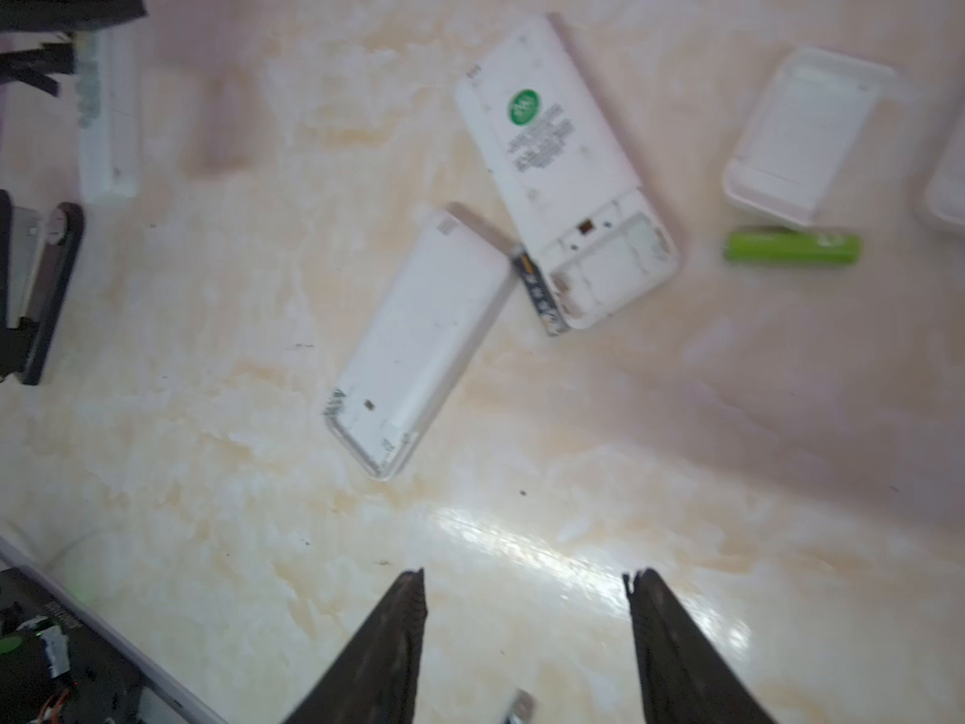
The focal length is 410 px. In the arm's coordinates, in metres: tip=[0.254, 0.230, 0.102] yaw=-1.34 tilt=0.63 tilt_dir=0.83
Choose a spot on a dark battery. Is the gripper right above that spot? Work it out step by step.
Dark battery: pixel (537, 291)
Spot straight below the gripper: (598, 493)
Error right in the picture ~ -0.024 m
Error up in the picture ~ 0.085 m
Picture right, in the arm's axes = (cos(yaw), sin(yaw)) = (cos(-1.34), sin(-1.34)) = (0.229, -0.973)
Picture up, in the arm's axes = (-sin(yaw), cos(yaw)) = (0.973, 0.229)
Move = error right * picture right + error up * picture up = -0.024 * (0.229, -0.973) + 0.085 * (0.973, 0.229) = (0.077, 0.043) m
Target = tip + move = (0.254, 0.230) + (0.077, 0.043) = (0.331, 0.273) m
Length of the move = sqrt(0.077**2 + 0.043**2) = 0.088 m
Lined up (within 0.02 m)? 0.088 >= 0.02, so no
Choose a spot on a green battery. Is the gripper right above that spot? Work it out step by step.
Green battery: pixel (792, 248)
Spot straight below the gripper: (598, 493)
Error right in the picture ~ 0.074 m
Error up in the picture ~ 0.092 m
Picture right, in the arm's axes = (cos(yaw), sin(yaw)) = (cos(-1.34), sin(-1.34)) = (0.229, -0.973)
Picture up, in the arm's axes = (-sin(yaw), cos(yaw)) = (0.973, 0.229)
Move = error right * picture right + error up * picture up = 0.074 * (0.229, -0.973) + 0.092 * (0.973, 0.229) = (0.106, -0.051) m
Target = tip + move = (0.254, 0.230) + (0.106, -0.051) = (0.360, 0.179) m
Length of the move = sqrt(0.106**2 + (-0.051)**2) = 0.118 m
Lined up (within 0.02 m)? 0.118 >= 0.02, so no
